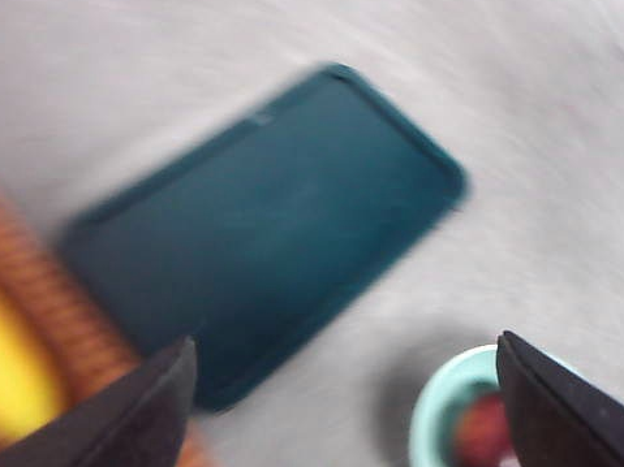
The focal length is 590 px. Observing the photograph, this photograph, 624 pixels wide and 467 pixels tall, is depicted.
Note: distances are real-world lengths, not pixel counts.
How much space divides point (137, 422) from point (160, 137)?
0.37 m

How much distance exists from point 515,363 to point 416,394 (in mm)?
288

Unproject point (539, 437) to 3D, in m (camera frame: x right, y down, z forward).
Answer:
(0.038, 0.035, 0.100)

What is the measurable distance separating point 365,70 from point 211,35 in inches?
5.16

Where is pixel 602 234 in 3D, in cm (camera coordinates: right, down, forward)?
(22.7, 0.1, 45.1)

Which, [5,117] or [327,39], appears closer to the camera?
[5,117]

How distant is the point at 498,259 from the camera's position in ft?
1.42

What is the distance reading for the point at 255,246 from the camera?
410mm

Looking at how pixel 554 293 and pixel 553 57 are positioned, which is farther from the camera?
pixel 553 57

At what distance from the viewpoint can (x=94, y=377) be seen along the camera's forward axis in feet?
1.04

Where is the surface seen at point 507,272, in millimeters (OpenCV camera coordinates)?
(143, 29, 428)

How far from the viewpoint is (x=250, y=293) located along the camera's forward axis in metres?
0.40

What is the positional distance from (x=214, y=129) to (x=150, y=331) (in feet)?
0.53

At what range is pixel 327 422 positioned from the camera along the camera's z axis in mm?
369

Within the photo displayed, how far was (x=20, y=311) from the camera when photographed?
0.35 meters

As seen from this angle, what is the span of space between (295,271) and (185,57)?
204 mm

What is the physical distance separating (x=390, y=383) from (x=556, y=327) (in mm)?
130

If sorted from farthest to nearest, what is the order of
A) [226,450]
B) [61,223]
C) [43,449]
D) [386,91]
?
[386,91]
[61,223]
[226,450]
[43,449]

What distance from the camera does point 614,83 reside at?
525 mm

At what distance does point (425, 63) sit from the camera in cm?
50.9

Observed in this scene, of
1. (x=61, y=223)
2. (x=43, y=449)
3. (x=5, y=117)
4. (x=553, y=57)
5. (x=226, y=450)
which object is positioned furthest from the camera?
(x=553, y=57)

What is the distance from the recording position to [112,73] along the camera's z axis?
1.521 ft
